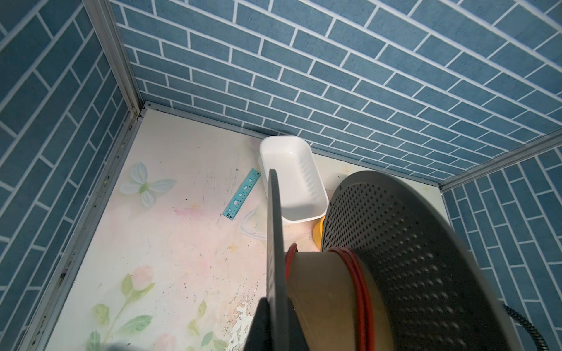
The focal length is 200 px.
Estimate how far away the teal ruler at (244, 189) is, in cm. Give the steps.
Actual span: about 15.5 cm
Opposite edges: (227, 217), (257, 171)
Span in the image = sqrt((257 - 227)^2 + (217 - 171)^2) = 55 px
Depth = focal length * actual span / span in the image = 200 * 15.5 / 55 = 56.4 cm
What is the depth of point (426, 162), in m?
0.751
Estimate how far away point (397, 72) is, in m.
0.464
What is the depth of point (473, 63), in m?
0.433
